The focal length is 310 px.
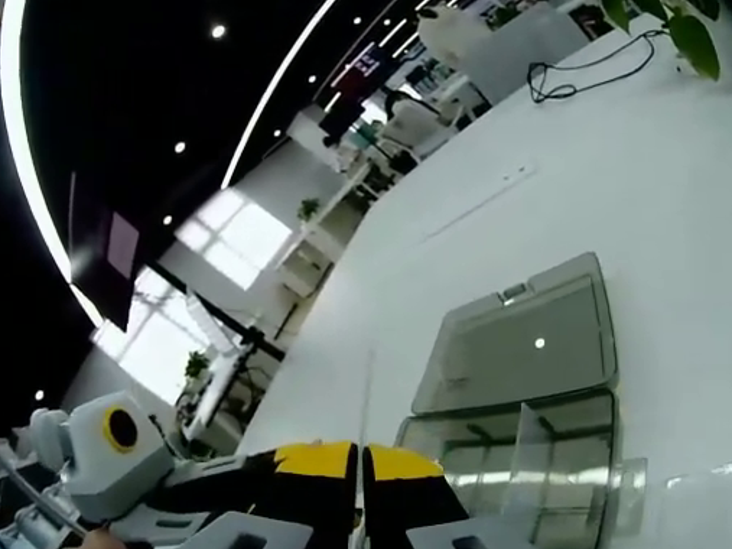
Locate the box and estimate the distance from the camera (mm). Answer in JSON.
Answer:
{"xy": [533, 490], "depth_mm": 131}

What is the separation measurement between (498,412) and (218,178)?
5982 mm

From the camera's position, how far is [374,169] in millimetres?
4037

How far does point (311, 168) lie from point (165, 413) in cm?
544.6

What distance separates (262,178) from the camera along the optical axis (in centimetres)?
568.9

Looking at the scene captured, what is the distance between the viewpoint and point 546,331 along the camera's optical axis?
190 mm

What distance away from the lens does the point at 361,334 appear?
51.6 centimetres

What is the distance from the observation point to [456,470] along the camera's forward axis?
0.193 meters

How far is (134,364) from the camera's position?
11.518 ft

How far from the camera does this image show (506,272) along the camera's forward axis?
0.314m

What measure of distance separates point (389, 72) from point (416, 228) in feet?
7.590

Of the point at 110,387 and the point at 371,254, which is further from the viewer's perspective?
the point at 110,387

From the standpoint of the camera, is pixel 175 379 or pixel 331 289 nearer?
pixel 331 289

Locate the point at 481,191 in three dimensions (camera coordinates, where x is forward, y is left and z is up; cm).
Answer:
(50.7, -20.6, 15.2)

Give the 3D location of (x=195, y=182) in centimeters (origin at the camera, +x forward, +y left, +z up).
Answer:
(454.4, 291.7, 166.1)

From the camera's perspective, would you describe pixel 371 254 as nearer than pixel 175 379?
Yes

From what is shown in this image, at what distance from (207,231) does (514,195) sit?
17.879 ft

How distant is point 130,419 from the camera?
125 millimetres
